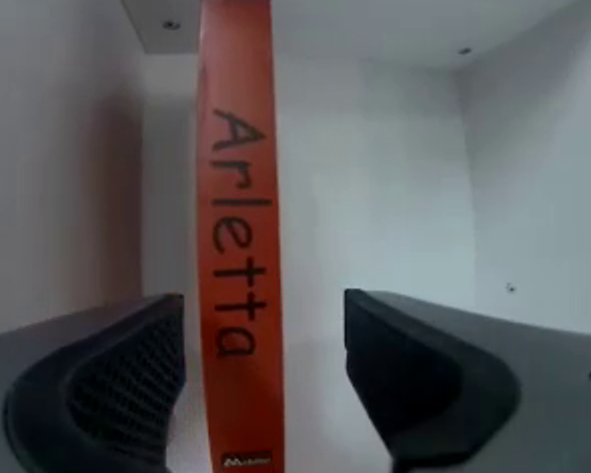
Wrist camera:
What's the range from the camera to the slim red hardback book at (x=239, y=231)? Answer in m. around 0.118 m
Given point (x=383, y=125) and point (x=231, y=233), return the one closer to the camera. point (x=231, y=233)
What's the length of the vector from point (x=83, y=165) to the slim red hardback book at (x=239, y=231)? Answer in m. around 0.104 m
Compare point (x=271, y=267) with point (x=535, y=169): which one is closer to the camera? point (x=271, y=267)
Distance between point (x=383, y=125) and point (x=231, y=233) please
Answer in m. around 0.258 m
